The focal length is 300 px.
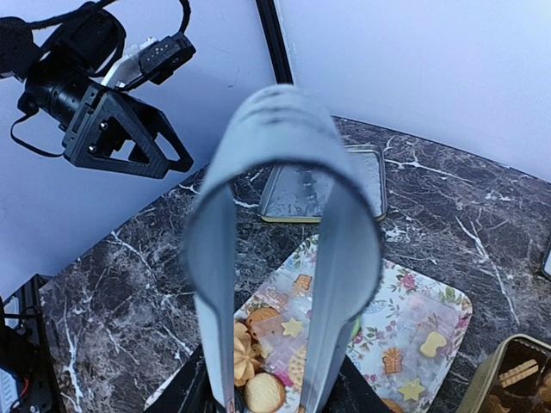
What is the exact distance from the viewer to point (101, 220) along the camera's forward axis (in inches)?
20.61

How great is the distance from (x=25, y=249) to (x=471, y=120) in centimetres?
85.6

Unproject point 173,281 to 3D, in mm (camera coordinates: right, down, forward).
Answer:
(-127, 101, 376)

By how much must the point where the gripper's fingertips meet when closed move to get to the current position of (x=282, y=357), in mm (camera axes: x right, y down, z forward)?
(14, 91, 162)

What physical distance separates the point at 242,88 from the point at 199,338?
1.782ft

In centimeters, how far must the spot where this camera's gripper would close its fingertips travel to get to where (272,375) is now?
18.6

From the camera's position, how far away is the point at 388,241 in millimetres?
345

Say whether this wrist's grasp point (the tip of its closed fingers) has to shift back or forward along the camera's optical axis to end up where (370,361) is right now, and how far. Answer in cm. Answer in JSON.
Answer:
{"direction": "forward", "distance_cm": 14.4}

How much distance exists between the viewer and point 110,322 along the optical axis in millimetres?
341

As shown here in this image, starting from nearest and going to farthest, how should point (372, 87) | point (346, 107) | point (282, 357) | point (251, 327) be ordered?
1. point (282, 357)
2. point (251, 327)
3. point (372, 87)
4. point (346, 107)

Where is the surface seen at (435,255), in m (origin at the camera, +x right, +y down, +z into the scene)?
(0.199, 0.057, 0.309)

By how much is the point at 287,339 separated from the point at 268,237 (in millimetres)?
159

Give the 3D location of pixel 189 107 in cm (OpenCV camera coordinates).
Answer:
(-16.2, -20.9, 57.6)

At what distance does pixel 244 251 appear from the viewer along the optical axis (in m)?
0.390

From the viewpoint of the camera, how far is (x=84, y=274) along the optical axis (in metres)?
0.425

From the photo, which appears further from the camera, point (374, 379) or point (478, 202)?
point (478, 202)

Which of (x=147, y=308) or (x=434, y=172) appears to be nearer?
(x=147, y=308)

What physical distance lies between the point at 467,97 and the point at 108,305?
0.659 metres

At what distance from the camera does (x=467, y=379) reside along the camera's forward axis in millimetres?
195

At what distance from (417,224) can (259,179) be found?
27.2 centimetres

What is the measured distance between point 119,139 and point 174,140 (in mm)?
81

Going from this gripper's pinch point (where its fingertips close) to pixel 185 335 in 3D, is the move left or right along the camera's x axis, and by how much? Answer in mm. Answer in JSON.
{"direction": "left", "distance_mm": 95}

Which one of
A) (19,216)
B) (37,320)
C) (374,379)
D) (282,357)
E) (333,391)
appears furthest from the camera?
(19,216)

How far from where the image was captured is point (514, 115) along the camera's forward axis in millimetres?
349

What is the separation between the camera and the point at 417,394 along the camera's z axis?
198 millimetres

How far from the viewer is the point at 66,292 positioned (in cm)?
40.1

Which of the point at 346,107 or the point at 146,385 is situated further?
the point at 346,107
